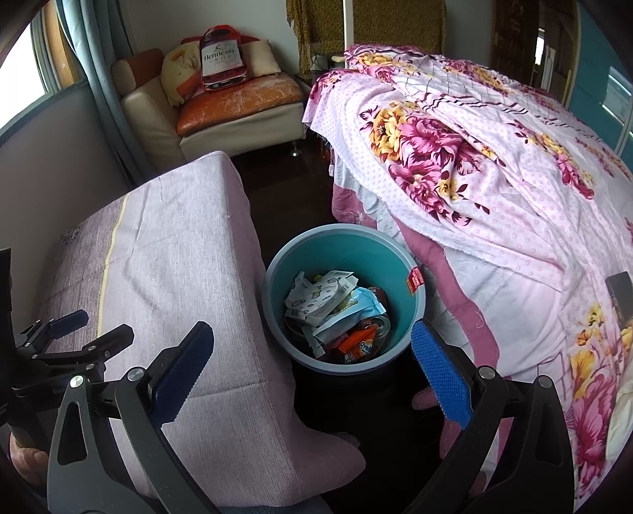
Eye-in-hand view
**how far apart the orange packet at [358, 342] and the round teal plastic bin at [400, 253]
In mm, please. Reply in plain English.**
Straight-line distance, the orange packet at [358, 342] to the round teal plastic bin at [400, 253]: 155mm.

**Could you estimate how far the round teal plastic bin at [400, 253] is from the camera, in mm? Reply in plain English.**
Along the camera's viewing axis, the round teal plastic bin at [400, 253] is 365mm out.

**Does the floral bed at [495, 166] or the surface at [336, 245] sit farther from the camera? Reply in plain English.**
Of the floral bed at [495, 166] and the surface at [336, 245], the one farther from the camera is the surface at [336, 245].

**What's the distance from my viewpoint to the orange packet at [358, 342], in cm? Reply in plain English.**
The orange packet at [358, 342] sits 36cm from the camera.

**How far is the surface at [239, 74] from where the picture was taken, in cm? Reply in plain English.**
The surface at [239, 74] is at a depth of 103cm.

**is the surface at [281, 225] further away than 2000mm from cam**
No

